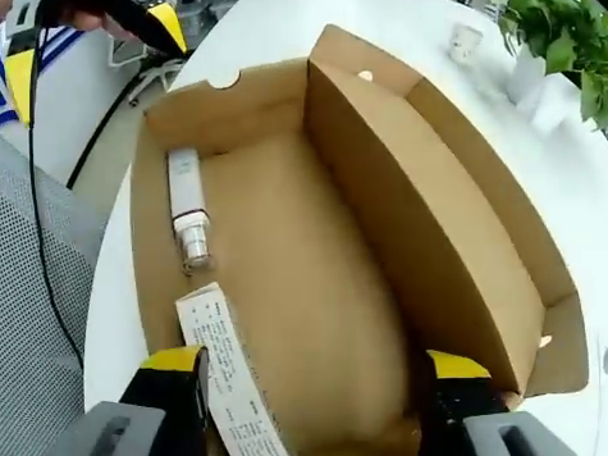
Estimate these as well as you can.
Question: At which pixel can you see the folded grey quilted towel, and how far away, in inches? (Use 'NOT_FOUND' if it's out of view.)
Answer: NOT_FOUND

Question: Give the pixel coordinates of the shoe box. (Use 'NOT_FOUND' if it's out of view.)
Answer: [339, 269]

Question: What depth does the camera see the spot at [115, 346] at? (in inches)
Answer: 7 inches

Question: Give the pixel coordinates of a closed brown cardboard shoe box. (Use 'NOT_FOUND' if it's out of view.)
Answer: NOT_FOUND

